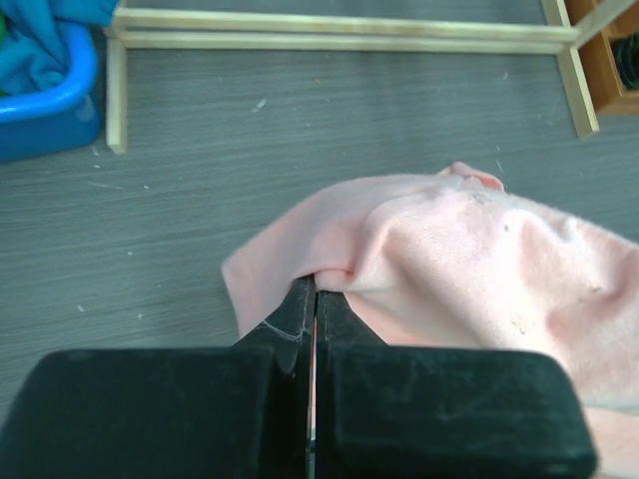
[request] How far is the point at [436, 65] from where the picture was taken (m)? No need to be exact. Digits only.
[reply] 0.52
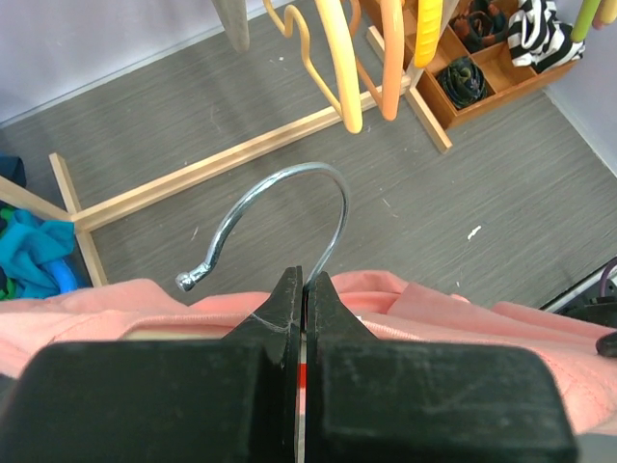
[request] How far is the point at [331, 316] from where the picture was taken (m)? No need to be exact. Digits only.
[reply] 0.09
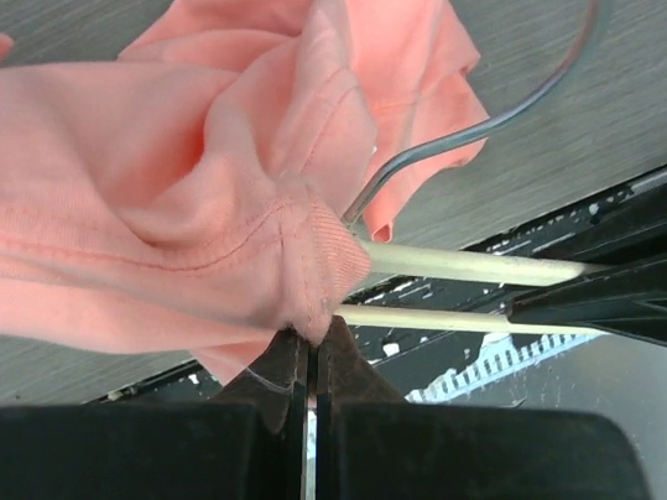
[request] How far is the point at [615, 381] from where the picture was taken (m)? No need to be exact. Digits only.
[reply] 0.48
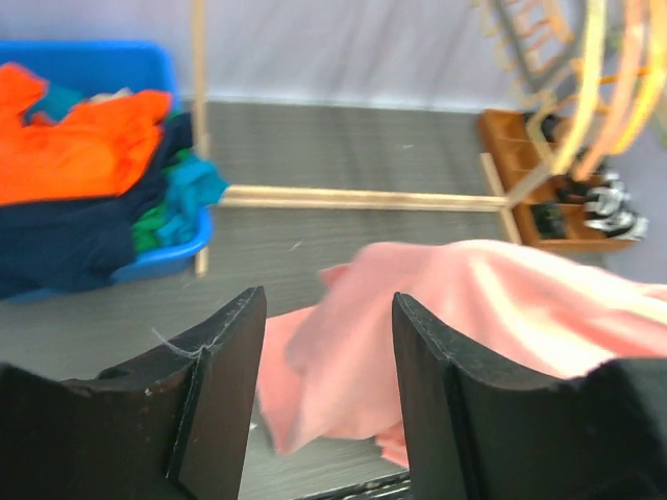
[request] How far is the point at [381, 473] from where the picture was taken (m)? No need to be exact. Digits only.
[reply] 0.58
